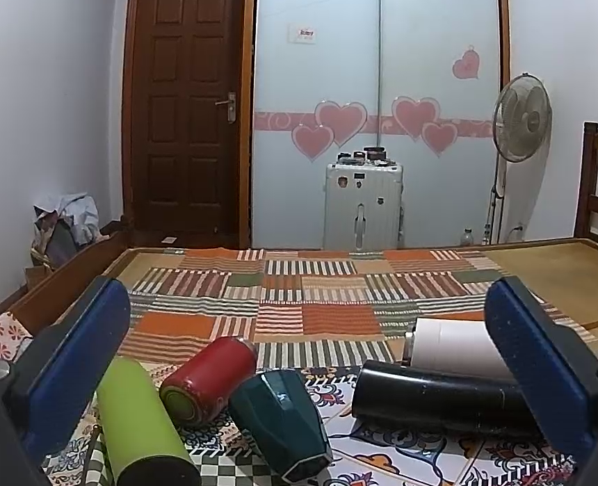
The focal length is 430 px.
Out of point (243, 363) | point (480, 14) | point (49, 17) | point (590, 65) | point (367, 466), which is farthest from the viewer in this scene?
point (480, 14)

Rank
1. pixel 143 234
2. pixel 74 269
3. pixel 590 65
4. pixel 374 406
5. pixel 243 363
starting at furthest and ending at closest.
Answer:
pixel 143 234 → pixel 590 65 → pixel 74 269 → pixel 243 363 → pixel 374 406

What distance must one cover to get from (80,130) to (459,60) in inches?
88.85

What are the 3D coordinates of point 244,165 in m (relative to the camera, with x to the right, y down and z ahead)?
(-0.289, -0.403, 2.220)

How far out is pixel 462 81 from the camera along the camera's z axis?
2182 mm

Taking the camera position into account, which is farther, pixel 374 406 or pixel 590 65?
pixel 590 65

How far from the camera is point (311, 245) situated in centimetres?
239.9

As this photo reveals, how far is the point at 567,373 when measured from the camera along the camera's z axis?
0.073m

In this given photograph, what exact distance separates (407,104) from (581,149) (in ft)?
3.237

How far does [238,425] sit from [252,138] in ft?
6.640

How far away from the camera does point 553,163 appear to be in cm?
185.2

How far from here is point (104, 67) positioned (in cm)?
247.7

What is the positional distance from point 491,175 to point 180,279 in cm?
191.9

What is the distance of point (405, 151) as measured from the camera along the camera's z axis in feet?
7.480

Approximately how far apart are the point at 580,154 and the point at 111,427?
202.3 cm

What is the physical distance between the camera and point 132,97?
2673 millimetres

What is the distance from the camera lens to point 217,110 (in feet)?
8.945

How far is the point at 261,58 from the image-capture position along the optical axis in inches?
83.15

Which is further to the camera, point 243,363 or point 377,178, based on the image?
point 377,178

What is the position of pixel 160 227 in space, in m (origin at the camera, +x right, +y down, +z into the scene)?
(-0.976, -0.090, 2.934)

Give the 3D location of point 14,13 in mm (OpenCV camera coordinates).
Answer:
(-1227, -892, 1316)

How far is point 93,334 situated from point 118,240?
1.400 meters

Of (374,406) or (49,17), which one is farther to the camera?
(49,17)
